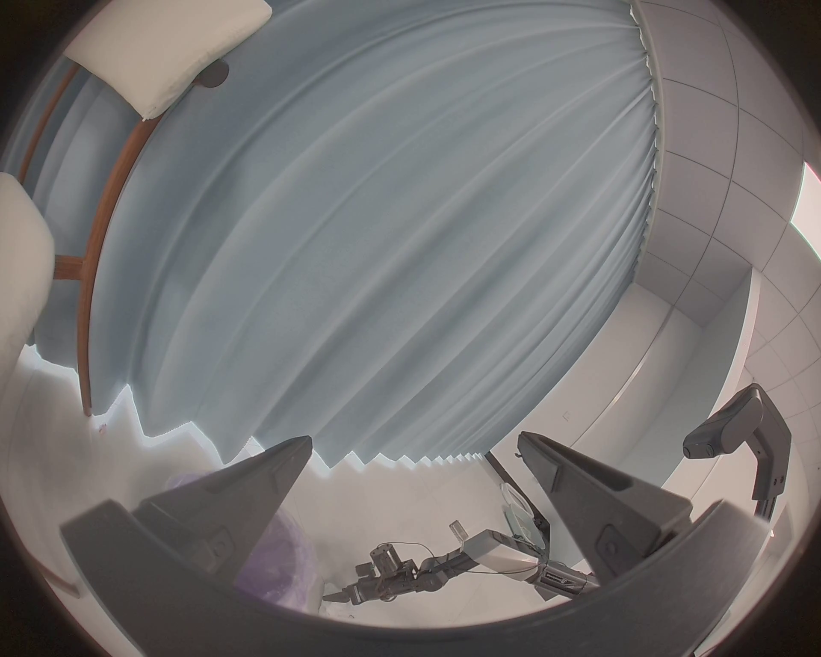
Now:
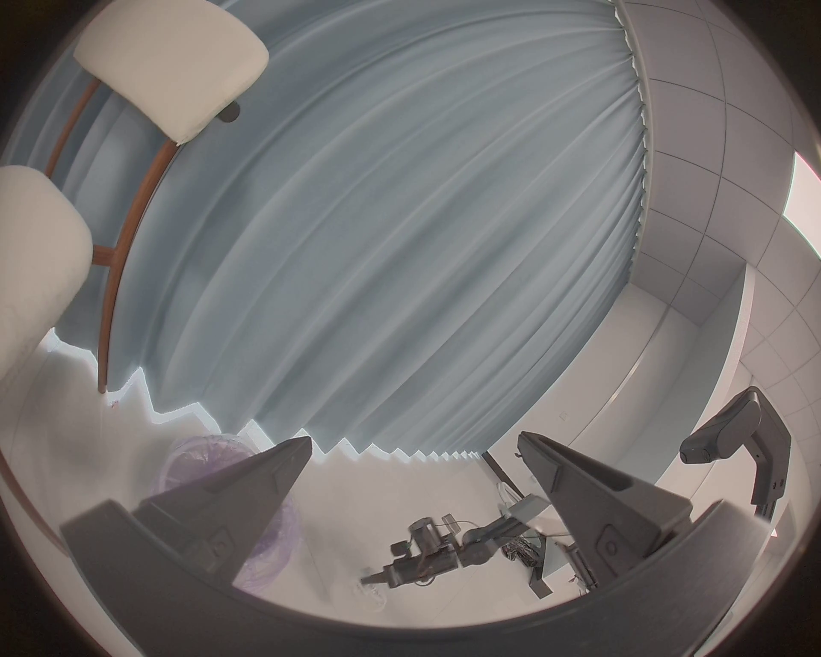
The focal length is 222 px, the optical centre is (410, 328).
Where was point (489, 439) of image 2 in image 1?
[493, 440]
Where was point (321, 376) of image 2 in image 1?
[328, 392]
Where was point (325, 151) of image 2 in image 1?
[336, 131]
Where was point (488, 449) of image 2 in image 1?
[490, 450]
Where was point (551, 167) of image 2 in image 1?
[576, 166]
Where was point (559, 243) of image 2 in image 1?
[576, 245]
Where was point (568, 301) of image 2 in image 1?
[578, 303]
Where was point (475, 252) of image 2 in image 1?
[494, 253]
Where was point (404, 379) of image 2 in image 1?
[416, 390]
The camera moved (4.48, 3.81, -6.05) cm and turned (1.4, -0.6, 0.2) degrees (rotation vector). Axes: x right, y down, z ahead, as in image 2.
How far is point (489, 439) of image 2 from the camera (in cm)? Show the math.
Same point in image 1: (493, 440)
Lens distortion: too large to triangulate
Depth ≈ 192.2 cm
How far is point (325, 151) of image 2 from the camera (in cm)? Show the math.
Same point in image 1: (336, 131)
Lens distortion: too large to triangulate
Depth ≈ 29.0 cm
